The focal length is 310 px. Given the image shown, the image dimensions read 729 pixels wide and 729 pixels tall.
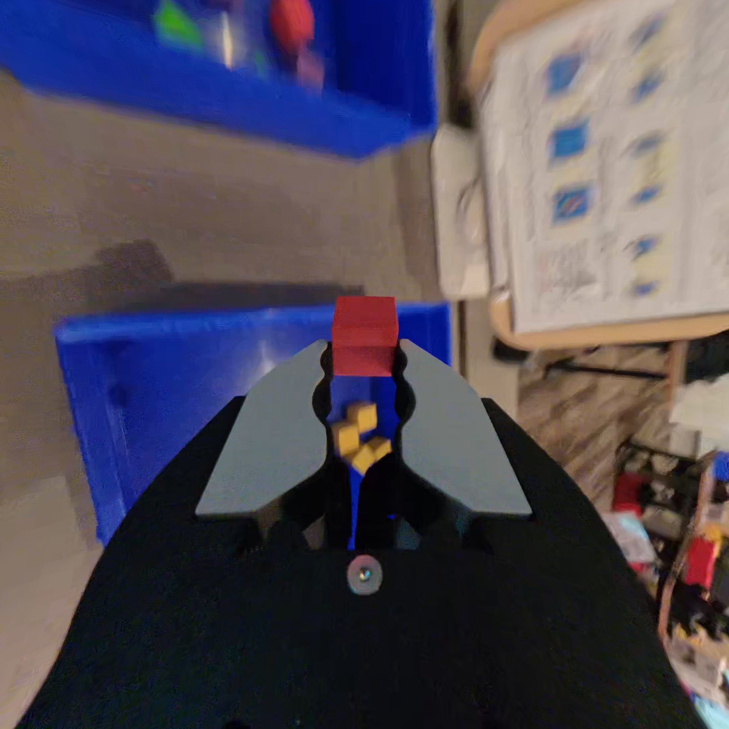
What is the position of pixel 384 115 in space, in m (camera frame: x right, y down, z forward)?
(0.016, -0.193, 0.237)

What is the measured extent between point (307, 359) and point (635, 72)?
39.4 centimetres

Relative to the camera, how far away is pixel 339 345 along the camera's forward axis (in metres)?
0.119

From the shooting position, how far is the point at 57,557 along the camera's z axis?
226 millimetres

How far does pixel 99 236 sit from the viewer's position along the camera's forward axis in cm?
22.2

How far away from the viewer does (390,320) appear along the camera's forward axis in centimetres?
12.0

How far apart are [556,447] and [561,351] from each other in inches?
31.02

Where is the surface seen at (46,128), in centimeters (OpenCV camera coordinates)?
(-20.9, -15.5, 20.1)

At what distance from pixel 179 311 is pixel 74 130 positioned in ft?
0.435

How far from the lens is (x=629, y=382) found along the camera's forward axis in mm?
3514

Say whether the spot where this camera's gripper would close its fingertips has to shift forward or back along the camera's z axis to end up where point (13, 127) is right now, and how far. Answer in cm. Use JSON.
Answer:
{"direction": "forward", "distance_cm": 4.9}

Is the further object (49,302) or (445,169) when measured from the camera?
(445,169)

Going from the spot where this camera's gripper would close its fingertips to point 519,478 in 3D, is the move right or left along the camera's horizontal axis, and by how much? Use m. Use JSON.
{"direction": "right", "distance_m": 0.036}

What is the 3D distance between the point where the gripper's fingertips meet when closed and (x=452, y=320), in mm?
353

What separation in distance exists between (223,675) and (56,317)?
0.890ft

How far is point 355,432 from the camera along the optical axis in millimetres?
344

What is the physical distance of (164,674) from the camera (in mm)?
40

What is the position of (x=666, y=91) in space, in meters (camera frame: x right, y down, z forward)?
(0.261, -0.236, 0.265)

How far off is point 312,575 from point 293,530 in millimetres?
11

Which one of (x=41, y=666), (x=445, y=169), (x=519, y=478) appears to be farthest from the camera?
(x=445, y=169)

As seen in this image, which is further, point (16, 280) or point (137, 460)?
point (137, 460)

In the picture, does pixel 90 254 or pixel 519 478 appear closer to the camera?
pixel 519 478

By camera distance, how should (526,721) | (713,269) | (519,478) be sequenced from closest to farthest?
1. (526,721)
2. (519,478)
3. (713,269)

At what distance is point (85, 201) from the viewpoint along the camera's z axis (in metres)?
0.216

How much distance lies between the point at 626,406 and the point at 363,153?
4486mm

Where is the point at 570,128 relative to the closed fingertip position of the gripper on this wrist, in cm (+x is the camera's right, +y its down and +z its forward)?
(19.7, -21.8, 14.8)

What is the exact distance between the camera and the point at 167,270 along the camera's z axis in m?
0.248
